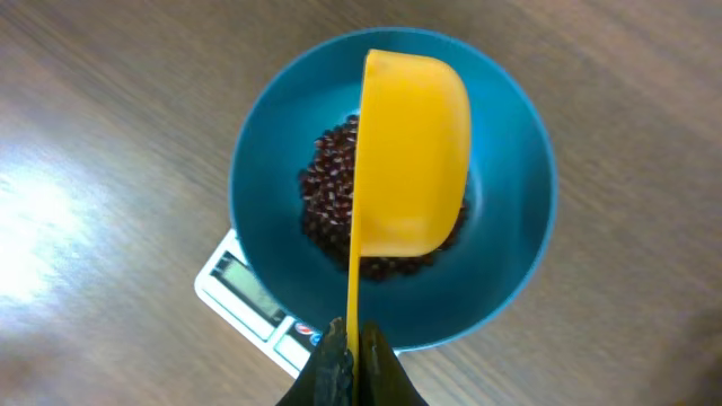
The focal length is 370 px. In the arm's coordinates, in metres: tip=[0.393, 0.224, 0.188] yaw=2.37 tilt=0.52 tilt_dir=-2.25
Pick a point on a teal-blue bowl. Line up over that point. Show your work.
Teal-blue bowl: pixel (430, 306)
Where the gripper would land: (371, 274)
Gap right in the picture ≈ 0.035 m
Gap up in the picture ≈ -0.016 m
Picture right, in the arm's axes = (cos(yaw), sin(yaw)) = (cos(2.37), sin(2.37)) = (-0.717, 0.697)
Picture up, in the arm's axes = (-sin(yaw), cos(yaw)) = (-0.697, -0.717)
Move = gap right × picture right + gap up × picture up = 0.035 × (-0.717, 0.697) + (-0.016) × (-0.697, -0.717) = (-0.014, 0.036) m
Goal = tip + move = (0.393, 0.224) + (-0.014, 0.036) = (0.379, 0.260) m
Length of the move = √((-0.014)² + 0.036²) = 0.039 m
Lined up already (within 0.02 m)? 0.039 ≥ 0.02, so no
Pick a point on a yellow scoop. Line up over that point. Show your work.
Yellow scoop: pixel (414, 124)
Where the gripper would land: (371, 274)
Gap right in the picture ≈ 0.016 m
Gap up in the picture ≈ 0.057 m
Picture right, in the arm's axes = (cos(yaw), sin(yaw)) = (cos(2.37), sin(2.37)) = (-0.717, 0.697)
Picture up, in the arm's axes = (-sin(yaw), cos(yaw)) = (-0.697, -0.717)
Move = gap right × picture right + gap up × picture up = 0.016 × (-0.717, 0.697) + 0.057 × (-0.697, -0.717) = (-0.051, -0.030) m
Goal = tip + move = (0.393, 0.224) + (-0.051, -0.030) = (0.342, 0.194) m
Length of the move = √((-0.051)² + (-0.030)²) = 0.059 m
Lined up already (within 0.02 m)? 0.059 ≥ 0.02, so no
